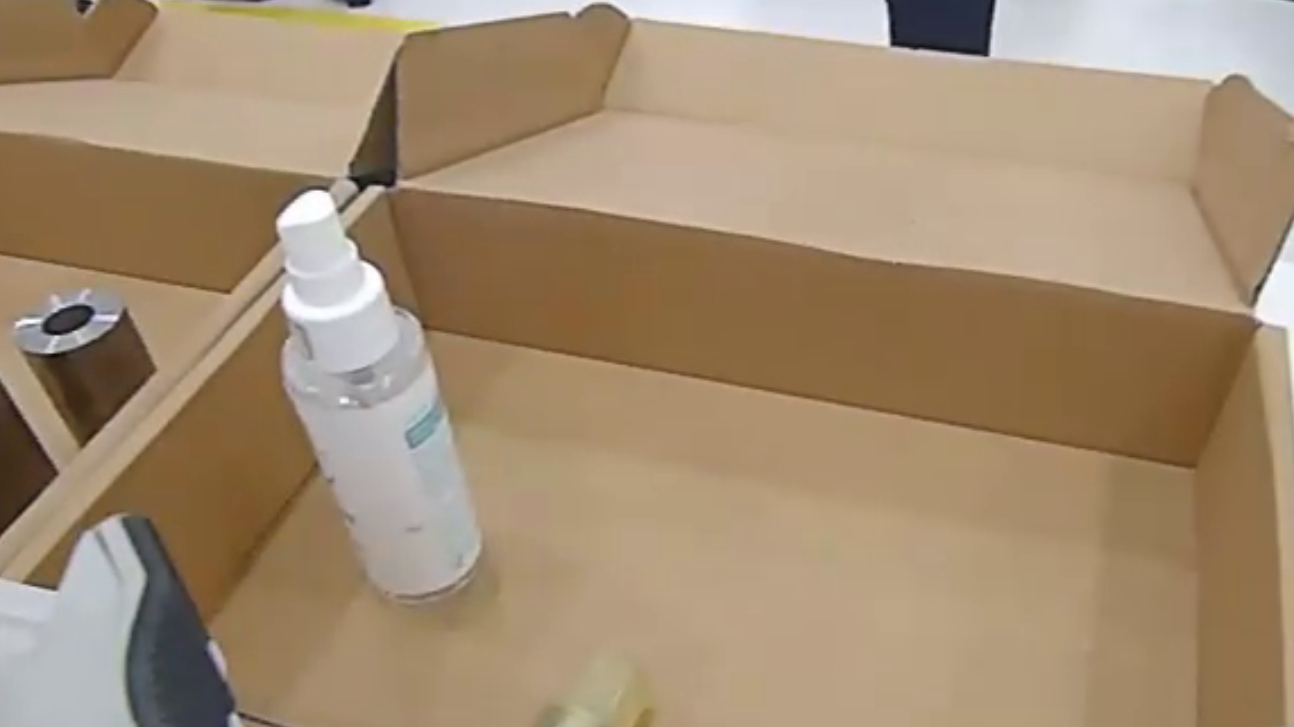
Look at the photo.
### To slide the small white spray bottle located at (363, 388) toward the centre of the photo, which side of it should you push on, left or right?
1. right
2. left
2.

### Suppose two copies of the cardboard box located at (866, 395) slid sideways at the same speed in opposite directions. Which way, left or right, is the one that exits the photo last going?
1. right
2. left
2.

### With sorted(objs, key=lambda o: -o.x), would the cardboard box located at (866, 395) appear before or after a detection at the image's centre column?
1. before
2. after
1.

